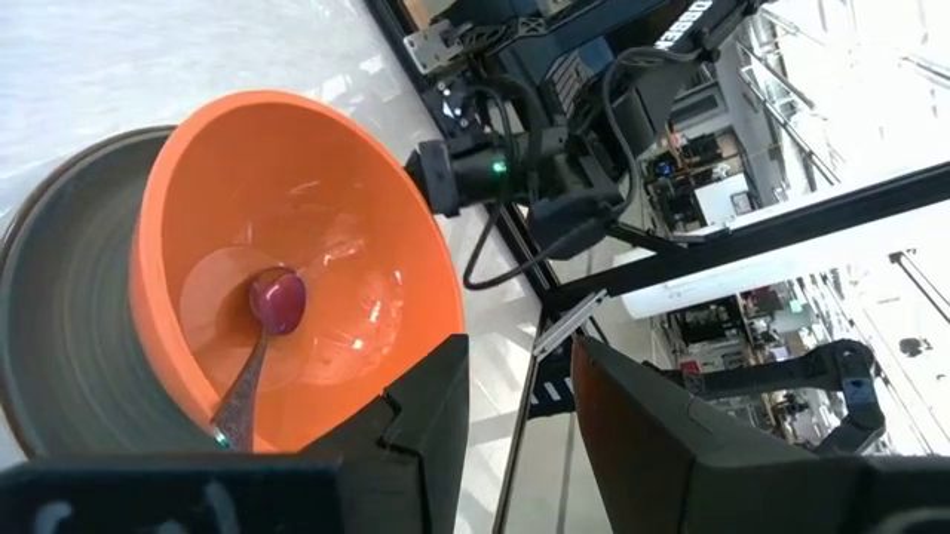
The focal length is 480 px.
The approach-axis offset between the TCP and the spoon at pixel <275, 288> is 18.2 centimeters.
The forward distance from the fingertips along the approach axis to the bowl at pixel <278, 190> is 20.0 centimeters.
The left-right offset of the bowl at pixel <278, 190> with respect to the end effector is 13.6 centimeters left.
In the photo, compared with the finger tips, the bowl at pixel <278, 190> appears higher.
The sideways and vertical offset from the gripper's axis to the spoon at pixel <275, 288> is 13.8 centimeters left and 5.6 centimeters down.
